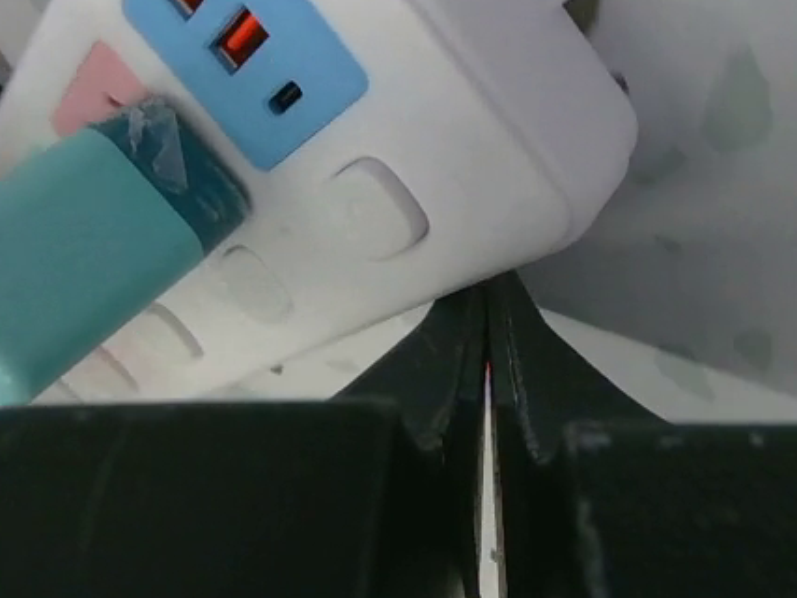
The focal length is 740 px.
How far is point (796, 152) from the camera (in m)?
0.109
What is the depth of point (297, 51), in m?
0.101
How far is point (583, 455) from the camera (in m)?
0.033
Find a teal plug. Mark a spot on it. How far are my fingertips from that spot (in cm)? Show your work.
Where the fingertips would meet: pixel (487, 281), depth: about 14.9 cm
Teal plug: pixel (4, 288), depth: about 10.1 cm
Ahead = object depth - fingertip depth = 10.1 - 14.9 = -4.8 cm
Right of the fingertips: about -6.7 cm
Down from the fingertips: about -0.5 cm
Straight-line distance = sqrt(ahead^2 + right^2 + down^2) = sqrt((-4.8)^2 + (-6.7)^2 + (-0.5)^2) = 8.3 cm
